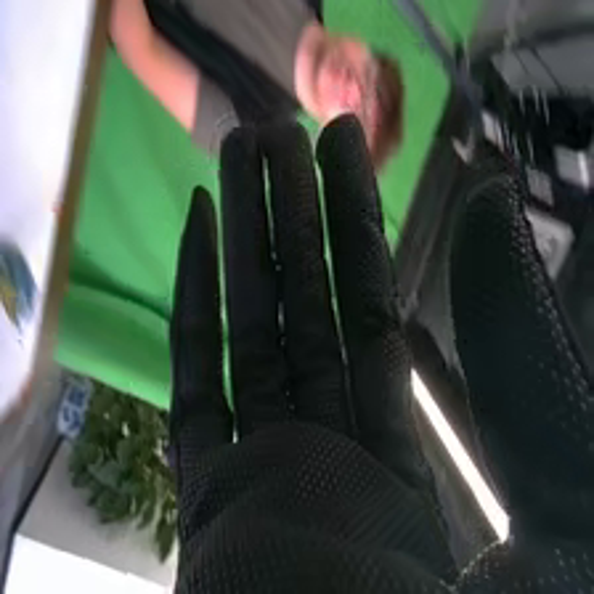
Comparing how far the point at (57, 96) and the point at (420, 247) are from the camera, the nearer is the point at (57, 96).
The camera sees the point at (155, 369) at a depth of 139 centimetres.
Looking through the camera, the point at (102, 351) is about 132 centimetres away.
Looking at the point at (149, 75) and the point at (160, 136), the one further back is the point at (160, 136).
